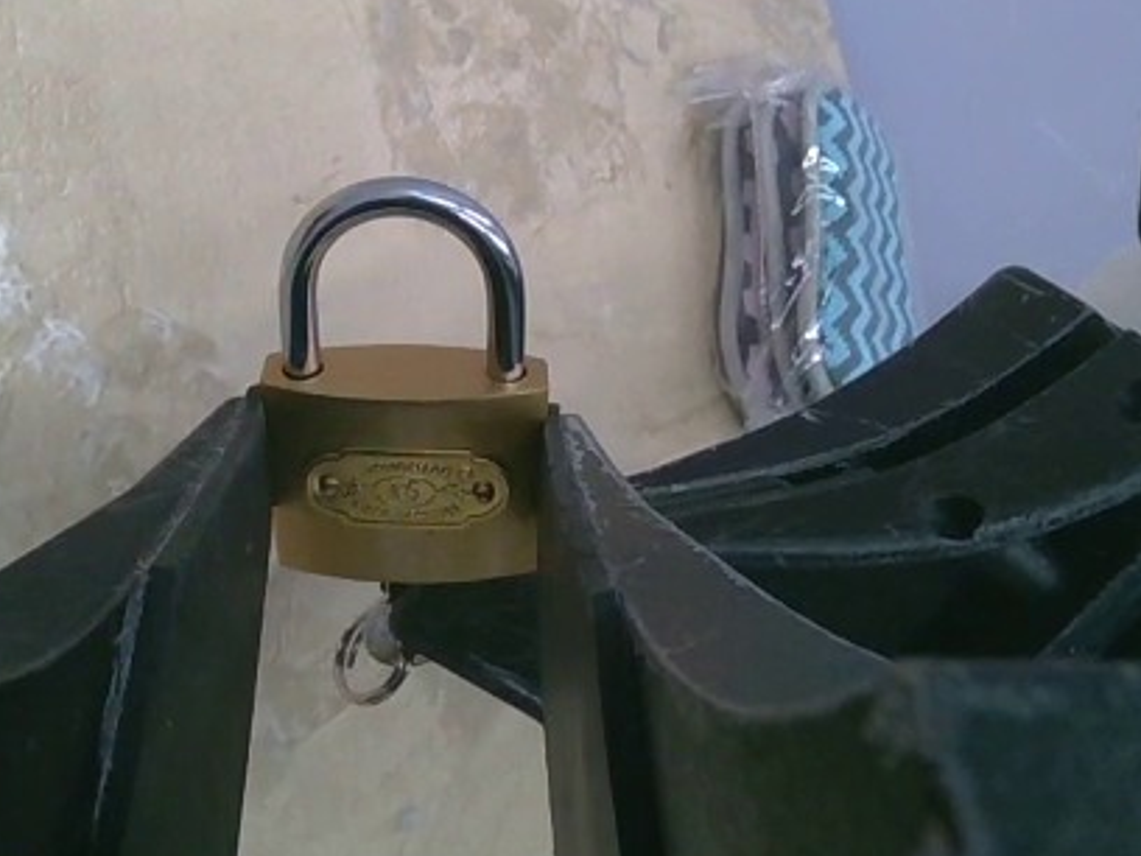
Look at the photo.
[request] Because of the steel shackle, which side of the frame is the safe lane, right or left?
Options: right | left
[reply] right
[request] If the robot collected items in top-down order as shown in the photo, which of the steel shackle or the brass padlock would be collected earlier?
Options: the steel shackle | the brass padlock
[reply] the steel shackle
[request] Which is safer from a crop that removes the bottom part of the photo, the brass padlock or the steel shackle?
Options: the brass padlock | the steel shackle
[reply] the steel shackle
[request] Which image direction, right or left, takes a centred tool away from the steel shackle?
Options: left | right
[reply] right
